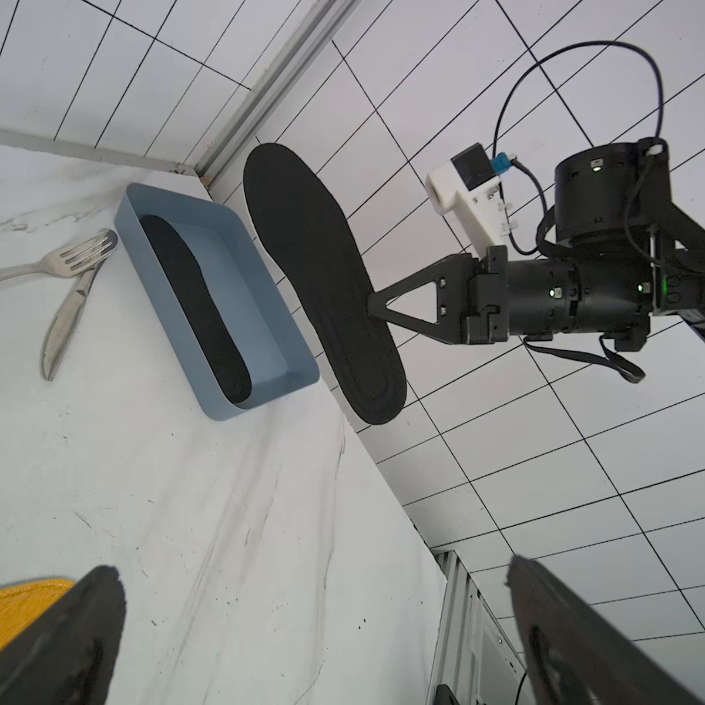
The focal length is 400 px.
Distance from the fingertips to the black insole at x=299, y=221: 0.248 meters.
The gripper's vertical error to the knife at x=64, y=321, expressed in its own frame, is 0.043 meters down.
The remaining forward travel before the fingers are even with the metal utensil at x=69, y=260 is 0.305 meters.
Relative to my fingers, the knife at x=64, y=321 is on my left.
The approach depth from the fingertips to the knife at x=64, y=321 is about 0.255 meters.
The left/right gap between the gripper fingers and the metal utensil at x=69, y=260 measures 0.220 meters to the left.
